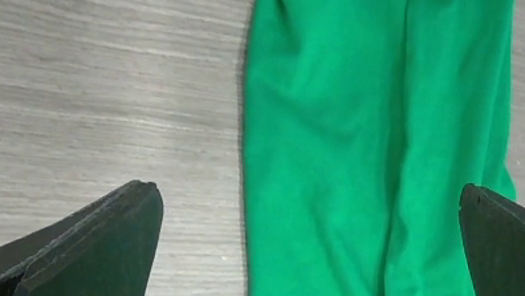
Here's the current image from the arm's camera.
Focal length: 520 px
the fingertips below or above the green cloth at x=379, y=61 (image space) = Below.
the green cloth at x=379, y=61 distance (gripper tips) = 6.9 in.
